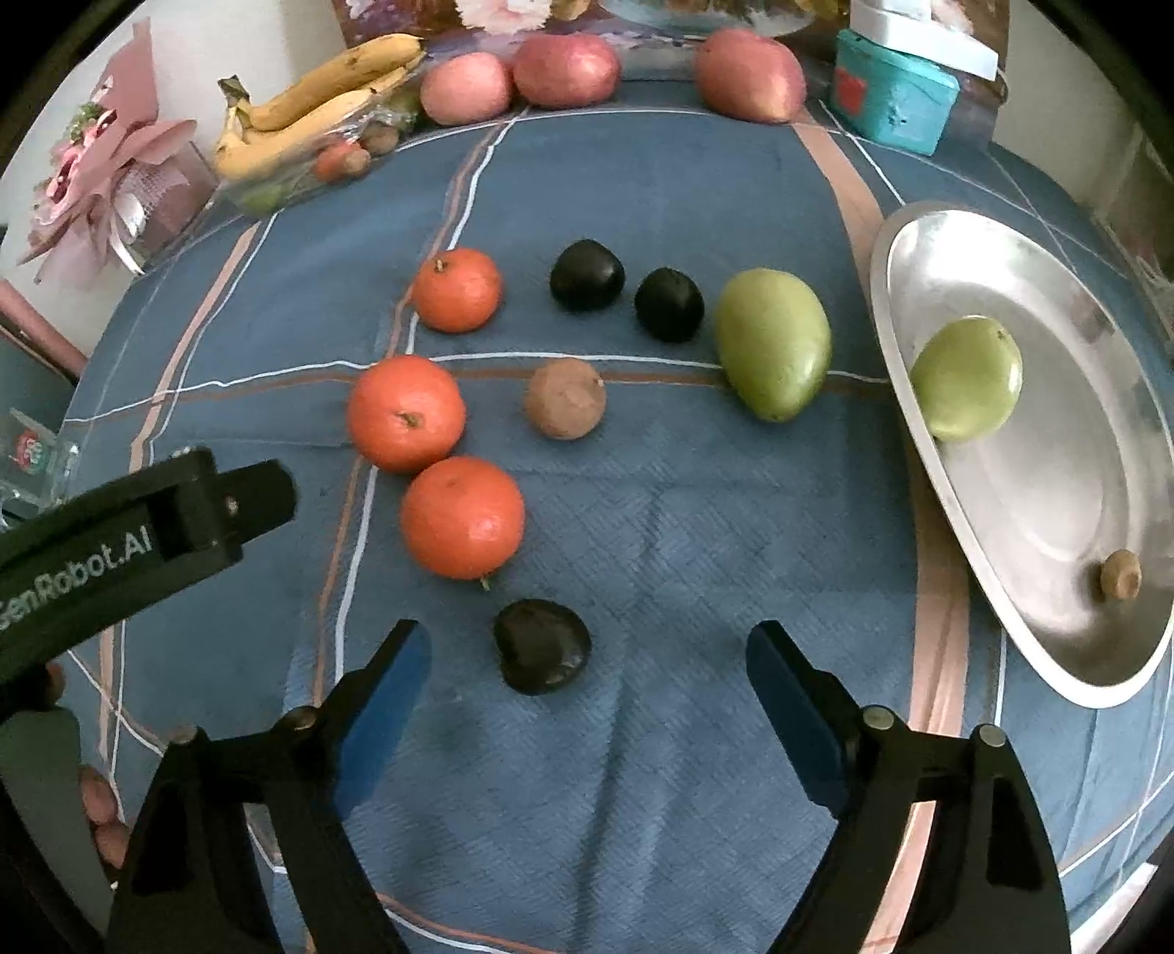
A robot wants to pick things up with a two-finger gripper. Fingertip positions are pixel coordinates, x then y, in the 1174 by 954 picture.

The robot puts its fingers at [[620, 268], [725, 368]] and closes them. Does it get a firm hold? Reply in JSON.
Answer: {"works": false, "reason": "blocked"}

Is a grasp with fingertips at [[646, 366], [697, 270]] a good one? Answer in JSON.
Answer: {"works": true}

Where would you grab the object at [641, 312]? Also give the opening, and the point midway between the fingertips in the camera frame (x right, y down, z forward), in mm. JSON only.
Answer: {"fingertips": [[634, 347], [700, 282]], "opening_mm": 41, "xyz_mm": [30, -68, 148]}

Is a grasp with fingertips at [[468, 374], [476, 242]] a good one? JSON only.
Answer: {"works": true}

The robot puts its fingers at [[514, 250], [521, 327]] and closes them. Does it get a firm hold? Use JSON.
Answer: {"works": false, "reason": "slips"}

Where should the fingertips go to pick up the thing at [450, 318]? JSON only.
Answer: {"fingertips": [[400, 338], [525, 269]]}

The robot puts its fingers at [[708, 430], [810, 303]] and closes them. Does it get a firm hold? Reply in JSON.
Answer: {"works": true}

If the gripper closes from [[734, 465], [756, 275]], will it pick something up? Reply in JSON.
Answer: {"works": true}

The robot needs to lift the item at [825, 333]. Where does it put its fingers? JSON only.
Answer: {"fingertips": [[712, 279], [800, 467]]}

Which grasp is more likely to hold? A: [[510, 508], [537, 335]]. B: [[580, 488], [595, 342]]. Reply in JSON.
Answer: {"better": "B", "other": "slips"}

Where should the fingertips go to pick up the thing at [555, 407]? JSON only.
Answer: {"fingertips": [[499, 434], [638, 385]]}

